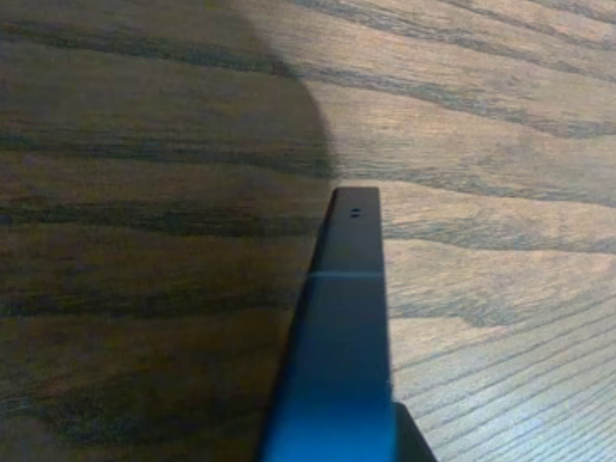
The camera depth at the spot at pixel (328, 142) is 10 centimeters.
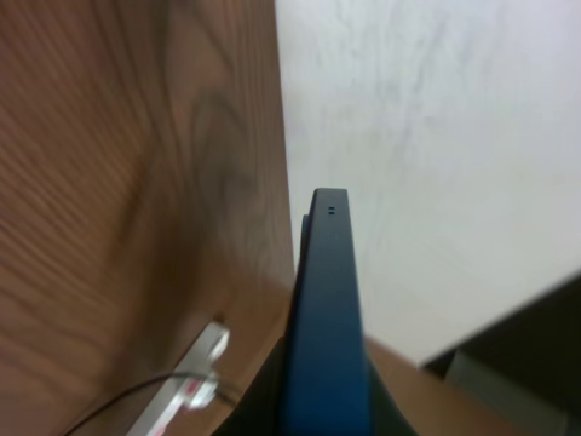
The camera depth at the spot at pixel (534, 222) is 35 centimeters.
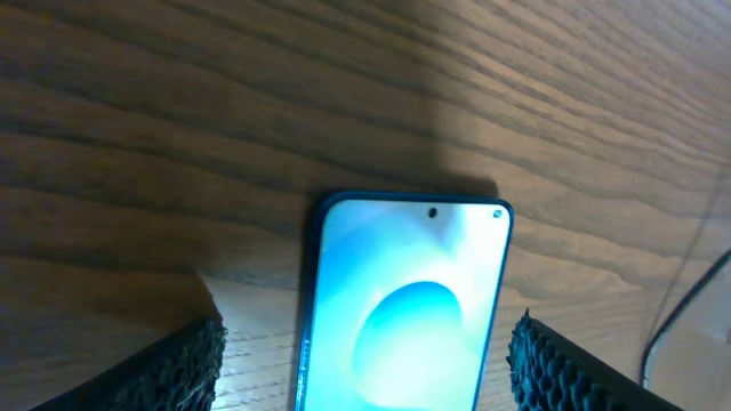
The camera depth at the spot at pixel (129, 53) is 8 centimeters.
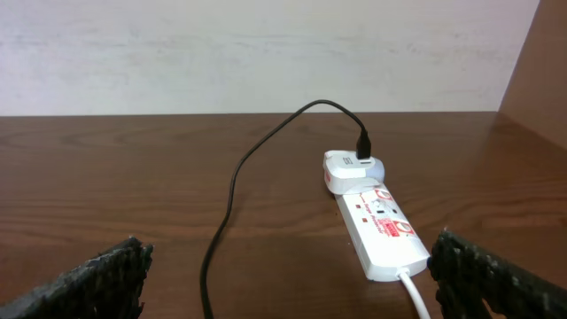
The camera depth at the spot at pixel (346, 172) is 34 centimeters.
